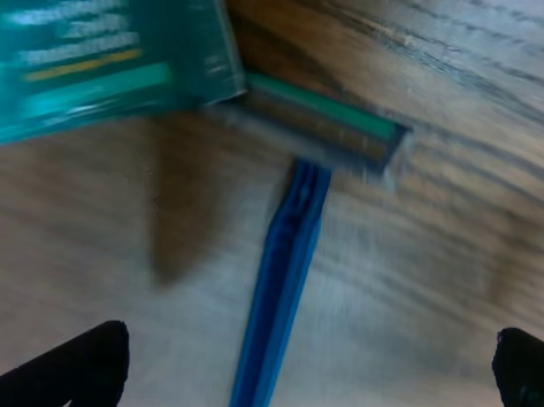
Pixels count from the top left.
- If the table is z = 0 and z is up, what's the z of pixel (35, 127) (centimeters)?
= 1.5
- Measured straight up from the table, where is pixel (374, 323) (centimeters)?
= 0.0
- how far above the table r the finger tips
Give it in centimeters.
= 1.6
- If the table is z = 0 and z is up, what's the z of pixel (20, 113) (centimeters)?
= 1.6
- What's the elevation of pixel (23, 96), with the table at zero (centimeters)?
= 1.5
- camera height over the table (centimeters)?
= 8.7
